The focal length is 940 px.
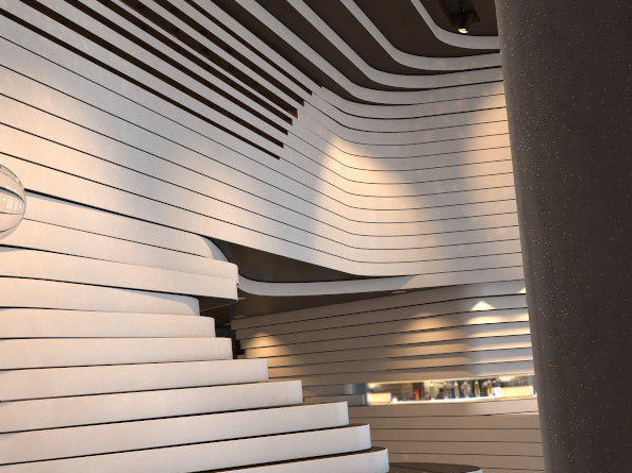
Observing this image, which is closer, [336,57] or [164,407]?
[164,407]

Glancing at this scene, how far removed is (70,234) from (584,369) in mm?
5539

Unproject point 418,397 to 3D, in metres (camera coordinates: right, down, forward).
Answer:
(1.55, 2.46, 14.48)

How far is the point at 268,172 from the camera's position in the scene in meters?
9.61

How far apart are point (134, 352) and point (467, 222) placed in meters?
7.53

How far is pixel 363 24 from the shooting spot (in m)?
11.0

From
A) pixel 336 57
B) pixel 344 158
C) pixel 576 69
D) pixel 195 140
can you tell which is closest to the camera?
pixel 576 69

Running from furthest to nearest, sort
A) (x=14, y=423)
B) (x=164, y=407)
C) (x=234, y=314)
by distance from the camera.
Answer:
1. (x=234, y=314)
2. (x=164, y=407)
3. (x=14, y=423)

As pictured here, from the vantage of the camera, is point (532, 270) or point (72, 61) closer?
point (532, 270)

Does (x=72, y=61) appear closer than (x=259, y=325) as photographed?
Yes

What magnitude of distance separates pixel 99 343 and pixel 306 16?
5381 millimetres

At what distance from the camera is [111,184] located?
6.51 meters

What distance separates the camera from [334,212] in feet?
38.4

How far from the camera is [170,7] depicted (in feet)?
26.5

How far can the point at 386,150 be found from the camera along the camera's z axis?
1302 centimetres

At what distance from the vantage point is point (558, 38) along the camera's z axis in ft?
2.35

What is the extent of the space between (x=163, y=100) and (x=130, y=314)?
78.5 inches

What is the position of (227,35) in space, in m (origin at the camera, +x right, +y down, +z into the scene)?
(-0.86, -1.94, 9.09)

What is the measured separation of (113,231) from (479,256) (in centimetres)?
729

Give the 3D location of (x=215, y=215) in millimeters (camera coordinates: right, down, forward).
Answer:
(-883, -186, 8192)

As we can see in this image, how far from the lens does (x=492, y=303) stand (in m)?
13.1

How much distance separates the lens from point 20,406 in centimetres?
528

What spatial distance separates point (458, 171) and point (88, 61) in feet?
24.4
